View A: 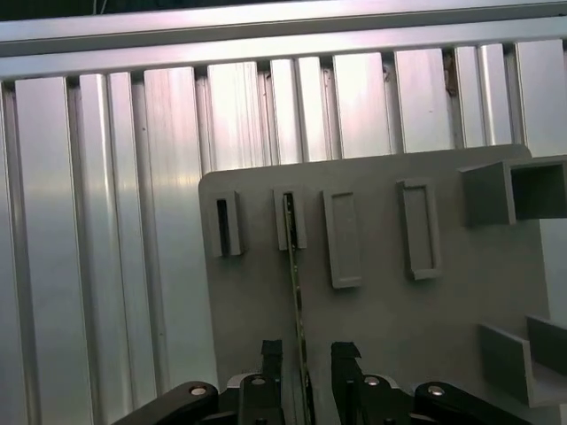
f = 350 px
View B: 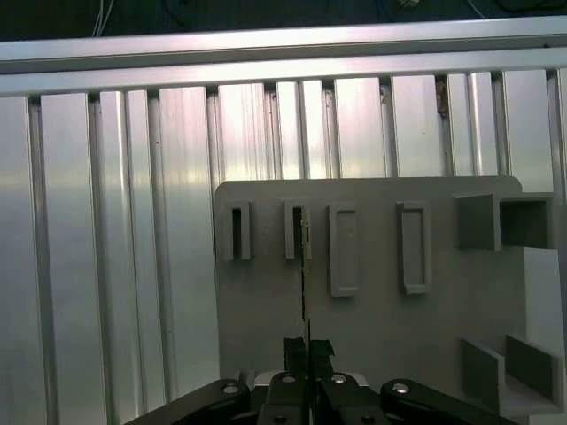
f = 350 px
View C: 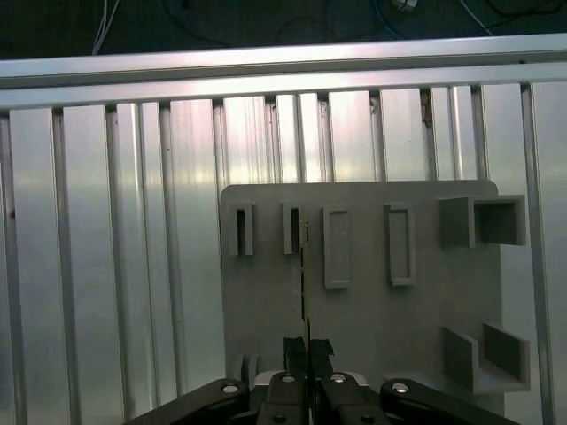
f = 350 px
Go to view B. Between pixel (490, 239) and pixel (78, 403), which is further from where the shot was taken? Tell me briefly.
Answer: Given pixel (78, 403) and pixel (490, 239), the farther one from the lens is pixel (78, 403).
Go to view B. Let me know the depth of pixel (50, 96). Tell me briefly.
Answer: Looking through the camera, pixel (50, 96) is about 23.4 cm away.
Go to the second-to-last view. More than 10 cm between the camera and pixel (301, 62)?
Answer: yes
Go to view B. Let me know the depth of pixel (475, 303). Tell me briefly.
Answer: The depth of pixel (475, 303) is 23.2 cm.
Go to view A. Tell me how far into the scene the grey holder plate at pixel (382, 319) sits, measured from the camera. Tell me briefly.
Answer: The z-distance from the camera to the grey holder plate at pixel (382, 319) is 21.1 cm.
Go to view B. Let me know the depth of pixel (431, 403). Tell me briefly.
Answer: Pixel (431, 403) is at a depth of 9.8 cm.
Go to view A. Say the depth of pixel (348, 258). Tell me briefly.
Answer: The z-distance from the camera to pixel (348, 258) is 20.2 cm.
